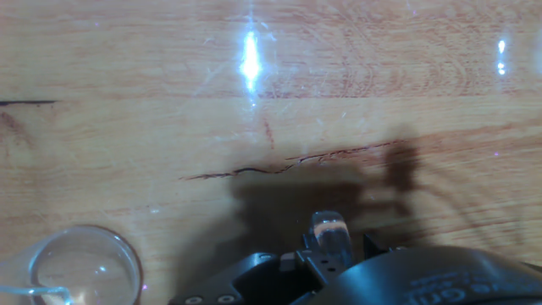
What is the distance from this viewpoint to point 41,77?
0.27 m

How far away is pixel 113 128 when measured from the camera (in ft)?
0.91

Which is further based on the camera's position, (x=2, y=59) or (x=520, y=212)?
(x=520, y=212)

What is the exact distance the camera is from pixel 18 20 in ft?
0.87

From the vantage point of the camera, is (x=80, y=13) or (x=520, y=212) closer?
(x=80, y=13)

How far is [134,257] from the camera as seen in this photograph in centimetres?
28.8

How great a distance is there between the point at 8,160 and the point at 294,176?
20.7 cm

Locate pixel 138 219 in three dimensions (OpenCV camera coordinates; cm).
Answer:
(-10.3, 4.9, 28.6)

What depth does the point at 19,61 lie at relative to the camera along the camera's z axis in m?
0.27

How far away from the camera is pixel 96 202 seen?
28.3 cm

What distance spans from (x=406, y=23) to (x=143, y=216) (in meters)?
0.24

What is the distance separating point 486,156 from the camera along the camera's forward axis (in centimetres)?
29.6

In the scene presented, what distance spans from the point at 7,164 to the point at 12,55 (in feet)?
0.26

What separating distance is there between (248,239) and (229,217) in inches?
0.90

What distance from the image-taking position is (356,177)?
292mm

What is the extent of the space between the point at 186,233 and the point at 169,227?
1.3cm

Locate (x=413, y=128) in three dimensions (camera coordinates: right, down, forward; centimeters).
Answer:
(10.4, -2.0, 29.0)

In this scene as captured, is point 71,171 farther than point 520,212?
No

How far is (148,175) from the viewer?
0.928ft

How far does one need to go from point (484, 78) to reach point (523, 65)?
0.03 meters

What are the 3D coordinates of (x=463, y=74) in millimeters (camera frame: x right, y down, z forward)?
(140, -60, 288)
